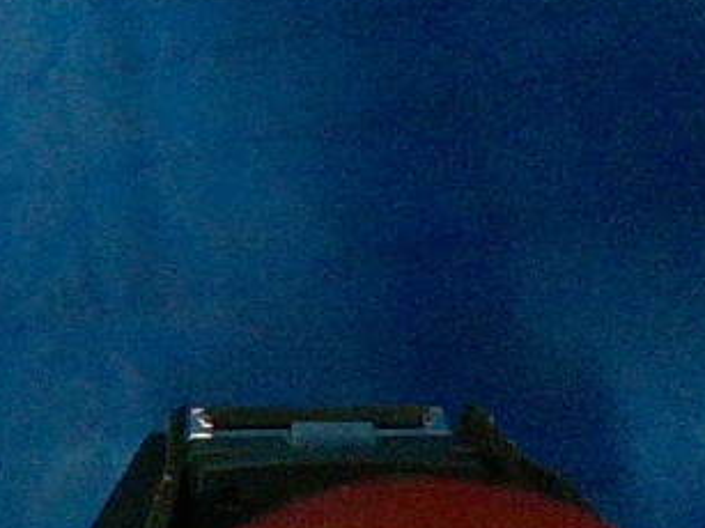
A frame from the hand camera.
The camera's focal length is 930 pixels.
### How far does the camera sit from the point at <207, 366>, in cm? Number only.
18.3

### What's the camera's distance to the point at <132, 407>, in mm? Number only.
180

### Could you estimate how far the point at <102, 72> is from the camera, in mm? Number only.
199

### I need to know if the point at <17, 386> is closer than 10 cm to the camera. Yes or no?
no

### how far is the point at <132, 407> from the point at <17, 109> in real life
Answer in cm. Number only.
7.0

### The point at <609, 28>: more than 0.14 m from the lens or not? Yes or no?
yes

